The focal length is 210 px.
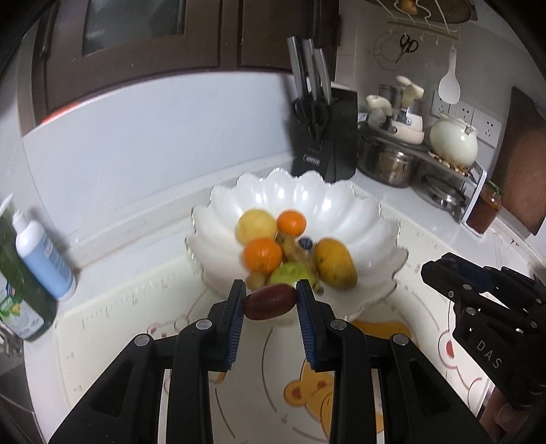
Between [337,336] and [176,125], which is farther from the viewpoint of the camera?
[176,125]

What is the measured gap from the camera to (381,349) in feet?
0.21

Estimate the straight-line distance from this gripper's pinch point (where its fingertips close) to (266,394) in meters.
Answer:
0.13

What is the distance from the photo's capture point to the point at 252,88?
1.072 feet

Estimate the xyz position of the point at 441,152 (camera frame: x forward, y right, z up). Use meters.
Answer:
(0.395, 0.459, 0.214)

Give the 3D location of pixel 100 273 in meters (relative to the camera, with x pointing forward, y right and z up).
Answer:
(0.255, -0.277, -0.067)

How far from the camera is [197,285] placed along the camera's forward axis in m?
0.26

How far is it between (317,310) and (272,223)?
0.20 meters

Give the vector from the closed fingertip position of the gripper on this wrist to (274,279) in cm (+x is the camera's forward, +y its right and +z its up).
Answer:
(8.6, 0.4, -1.5)

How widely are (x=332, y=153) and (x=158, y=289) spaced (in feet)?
1.29

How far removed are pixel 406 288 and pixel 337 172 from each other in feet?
0.96

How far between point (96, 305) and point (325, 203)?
16.01 inches

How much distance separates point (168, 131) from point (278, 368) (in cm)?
35.8

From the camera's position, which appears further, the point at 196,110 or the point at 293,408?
the point at 196,110

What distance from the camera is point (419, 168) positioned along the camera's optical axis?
21.61 inches

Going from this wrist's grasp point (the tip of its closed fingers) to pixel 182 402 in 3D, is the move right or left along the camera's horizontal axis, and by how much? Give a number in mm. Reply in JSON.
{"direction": "left", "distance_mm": 24}

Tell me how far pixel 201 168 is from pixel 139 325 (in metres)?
0.28

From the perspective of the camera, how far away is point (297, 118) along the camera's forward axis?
1.226 feet

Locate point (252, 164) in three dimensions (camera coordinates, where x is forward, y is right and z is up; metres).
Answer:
(0.429, -0.039, 0.143)

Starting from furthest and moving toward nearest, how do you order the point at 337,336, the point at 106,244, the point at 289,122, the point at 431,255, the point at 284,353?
the point at 289,122 > the point at 431,255 > the point at 106,244 > the point at 284,353 > the point at 337,336

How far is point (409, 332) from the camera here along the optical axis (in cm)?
20.7

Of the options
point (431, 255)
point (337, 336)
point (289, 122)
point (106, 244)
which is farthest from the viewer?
point (289, 122)

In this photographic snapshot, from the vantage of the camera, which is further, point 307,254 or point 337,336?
point 307,254

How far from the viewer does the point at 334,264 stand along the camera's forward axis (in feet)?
0.80

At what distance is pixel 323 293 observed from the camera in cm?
24.6

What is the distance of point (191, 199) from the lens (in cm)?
36.2

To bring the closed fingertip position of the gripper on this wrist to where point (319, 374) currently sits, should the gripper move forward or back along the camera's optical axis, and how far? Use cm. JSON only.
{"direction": "forward", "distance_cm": 4.7}
